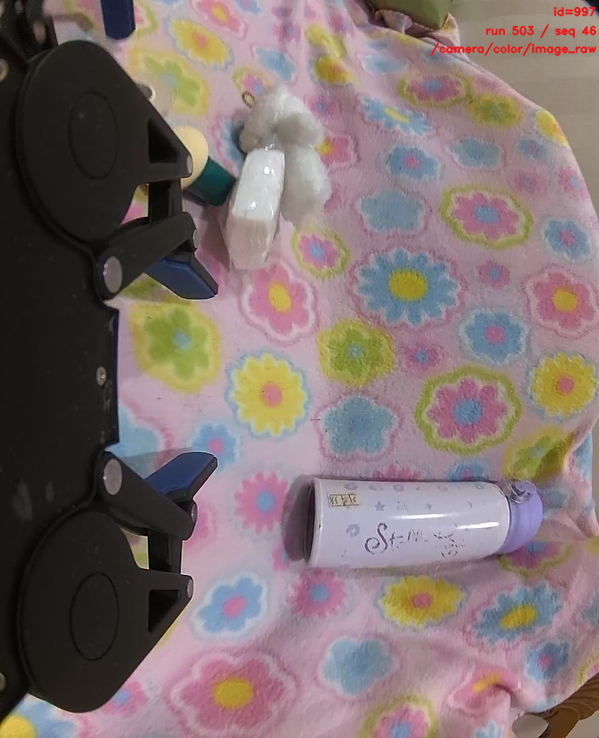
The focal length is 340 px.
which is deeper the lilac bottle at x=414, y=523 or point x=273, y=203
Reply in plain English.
Farther: the lilac bottle at x=414, y=523
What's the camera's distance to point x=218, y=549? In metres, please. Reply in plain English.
Approximately 0.174 m.
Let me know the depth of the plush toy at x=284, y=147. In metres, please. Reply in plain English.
About 0.179 m.
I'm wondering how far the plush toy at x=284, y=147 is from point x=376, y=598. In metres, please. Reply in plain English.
My estimate is 0.315 m.
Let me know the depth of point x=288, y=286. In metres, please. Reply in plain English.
I'd say 0.242 m.
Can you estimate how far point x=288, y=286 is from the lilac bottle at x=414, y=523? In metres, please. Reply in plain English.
About 0.187 m apart.
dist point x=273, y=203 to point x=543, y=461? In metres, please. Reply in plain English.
Best guess: 0.283 m.
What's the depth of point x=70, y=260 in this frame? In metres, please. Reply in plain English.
0.045 m from the camera.
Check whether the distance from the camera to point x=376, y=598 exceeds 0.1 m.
Yes.
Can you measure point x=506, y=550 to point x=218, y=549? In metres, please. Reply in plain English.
0.217 m
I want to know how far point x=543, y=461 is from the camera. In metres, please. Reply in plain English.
I'd estimate 0.231 m.
